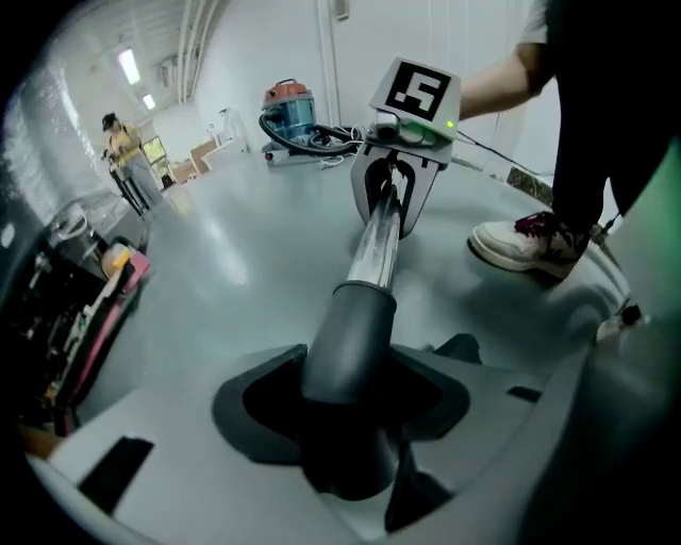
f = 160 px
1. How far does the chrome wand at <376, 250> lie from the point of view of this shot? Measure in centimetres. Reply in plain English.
The chrome wand at <376, 250> lies at roughly 11.2 centimetres from the camera.
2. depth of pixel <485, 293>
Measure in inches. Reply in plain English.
From the viewpoint of this photo, pixel <485, 293> is 7.8 inches away.
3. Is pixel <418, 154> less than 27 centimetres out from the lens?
Yes.
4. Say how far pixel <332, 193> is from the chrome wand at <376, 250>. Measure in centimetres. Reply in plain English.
Pixel <332, 193> and the chrome wand at <376, 250> sit about 38.2 centimetres from each other.
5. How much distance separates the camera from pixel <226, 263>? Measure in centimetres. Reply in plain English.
Pixel <226, 263> is at a depth of 29.1 centimetres.
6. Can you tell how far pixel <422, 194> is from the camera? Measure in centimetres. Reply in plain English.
Pixel <422, 194> has a depth from the camera of 15.8 centimetres.
